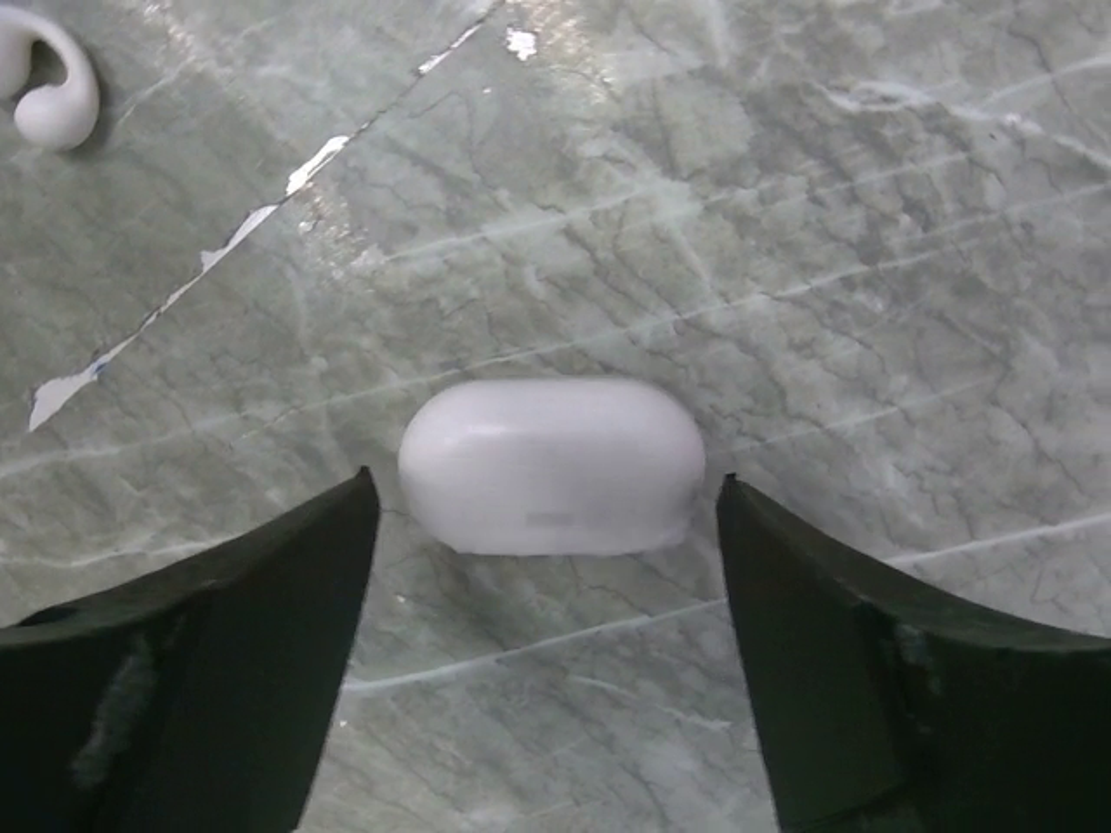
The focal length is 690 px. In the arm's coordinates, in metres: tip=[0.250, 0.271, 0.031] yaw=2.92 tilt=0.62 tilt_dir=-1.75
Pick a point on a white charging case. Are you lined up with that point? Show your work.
White charging case: pixel (552, 453)
Where the gripper would land if it went straight down: (543, 497)
Offset right in the image ~ 0.003 m
Offset up in the image ~ 0.011 m
Image right, in the arm's axes = (cos(yaw), sin(yaw)) = (cos(2.92), sin(2.92)) = (-0.976, 0.220)
Image up, in the arm's axes = (-sin(yaw), cos(yaw)) = (-0.220, -0.976)
Move = offset right * image right + offset up * image up = 0.003 * (-0.976, 0.220) + 0.011 * (-0.220, -0.976) = (-0.005, -0.010) m
New position = tip + move = (0.250, 0.271) + (-0.005, -0.010) = (0.245, 0.261) m
Distance to move = sqrt((-0.005)**2 + (-0.010)**2) = 0.011 m
Lined up (within 0.02 m)? 0.011 < 0.02, so yes
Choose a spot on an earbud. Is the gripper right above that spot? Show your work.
Earbud: pixel (49, 96)
Where the gripper would land if it went straight down: (543, 497)
Offset right in the image ~ -0.102 m
Offset up in the image ~ 0.084 m
Image right, in the arm's axes = (cos(yaw), sin(yaw)) = (cos(2.92), sin(2.92)) = (-0.976, 0.220)
Image up, in the arm's axes = (-sin(yaw), cos(yaw)) = (-0.220, -0.976)
Move = offset right * image right + offset up * image up = -0.102 * (-0.976, 0.220) + 0.084 * (-0.220, -0.976) = (0.081, -0.104) m
New position = tip + move = (0.250, 0.271) + (0.081, -0.104) = (0.331, 0.167) m
Distance to move = sqrt(0.081**2 + (-0.104)**2) = 0.132 m
Lined up (within 0.02 m)? 0.132 >= 0.02, so no
